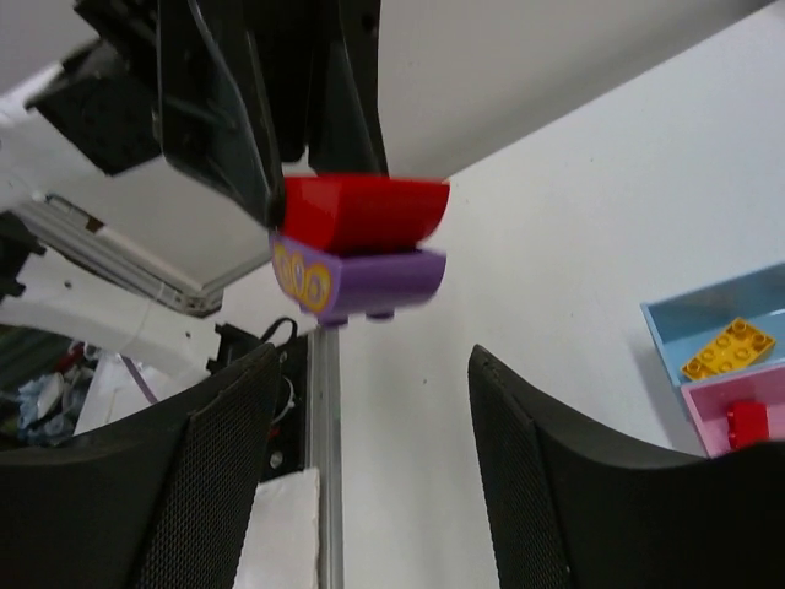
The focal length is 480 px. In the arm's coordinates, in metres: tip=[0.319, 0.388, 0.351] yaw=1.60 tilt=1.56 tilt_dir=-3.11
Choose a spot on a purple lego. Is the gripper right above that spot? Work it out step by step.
Purple lego: pixel (331, 287)
Going straight down, the gripper lands at: (372, 355)
Offset right in the image ≈ 0.011 m (measured parallel to the ground, though from here the point appears left of the landing spot)
Offset up in the image ≈ -0.003 m
Image right, in the arm's axes = (cos(yaw), sin(yaw)) = (cos(1.60), sin(1.60)) = (-0.029, 1.000)
Image up, in the arm's axes = (-sin(yaw), cos(yaw)) = (-1.000, -0.029)
Move = offset right * image right + offset up * image up = 0.011 * (-0.029, 1.000) + (-0.003) * (-1.000, -0.029) = (0.003, 0.011) m
New position = tip + move = (0.319, 0.388) + (0.003, 0.011) = (0.322, 0.399) m
Length of the move = sqrt(0.003^2 + 0.011^2) = 0.011 m
Lined up (within 0.02 m)? 0.011 < 0.02, so yes
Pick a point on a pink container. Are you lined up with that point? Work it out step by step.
Pink container: pixel (762, 385)
Going straight down, the gripper lands at: (372, 355)
Offset right in the image ≈ 0.142 m
Offset up in the image ≈ 0.085 m (measured parallel to the ground, though from here the point appears below the landing spot)
Image right, in the arm's axes = (cos(yaw), sin(yaw)) = (cos(1.60), sin(1.60)) = (-0.029, 1.000)
Image up, in the arm's axes = (-sin(yaw), cos(yaw)) = (-1.000, -0.029)
Move = offset right * image right + offset up * image up = 0.142 * (-0.029, 1.000) + 0.085 * (-1.000, -0.029) = (-0.089, 0.140) m
New position = tip + move = (0.319, 0.388) + (-0.089, 0.140) = (0.230, 0.528) m
Length of the move = sqrt((-0.089)^2 + 0.140^2) = 0.166 m
Lined up (within 0.02 m)? 0.166 >= 0.02, so no
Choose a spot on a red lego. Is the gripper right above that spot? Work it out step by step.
Red lego: pixel (748, 417)
Going straight down, the gripper lands at: (372, 355)
Offset right in the image ≈ 0.127 m
Offset up in the image ≈ 0.070 m (measured parallel to the ground, though from here the point appears below the landing spot)
Image right, in the arm's axes = (cos(yaw), sin(yaw)) = (cos(1.60), sin(1.60)) = (-0.029, 1.000)
Image up, in the arm's axes = (-sin(yaw), cos(yaw)) = (-1.000, -0.029)
Move = offset right * image right + offset up * image up = 0.127 * (-0.029, 1.000) + 0.070 * (-1.000, -0.029) = (-0.074, 0.125) m
New position = tip + move = (0.319, 0.388) + (-0.074, 0.125) = (0.245, 0.513) m
Length of the move = sqrt((-0.074)^2 + 0.125^2) = 0.145 m
Lined up (within 0.02 m)? 0.145 >= 0.02, so no
